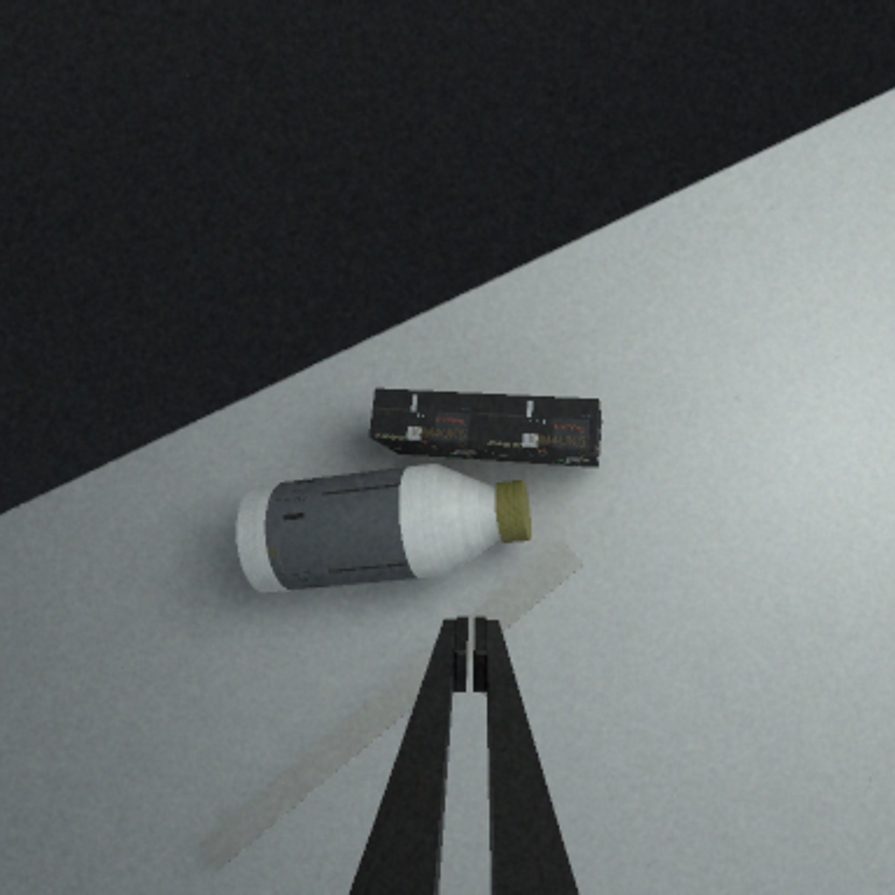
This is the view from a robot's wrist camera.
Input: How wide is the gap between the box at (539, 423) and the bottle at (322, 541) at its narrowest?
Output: 8 mm
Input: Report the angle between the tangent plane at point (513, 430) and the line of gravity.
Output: 90°
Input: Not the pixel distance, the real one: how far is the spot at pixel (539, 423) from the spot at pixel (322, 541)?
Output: 117 mm
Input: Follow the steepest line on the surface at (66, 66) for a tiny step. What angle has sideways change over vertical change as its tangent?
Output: 0°
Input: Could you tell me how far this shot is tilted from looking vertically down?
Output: 17°
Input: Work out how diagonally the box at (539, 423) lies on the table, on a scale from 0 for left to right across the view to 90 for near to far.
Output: 6°
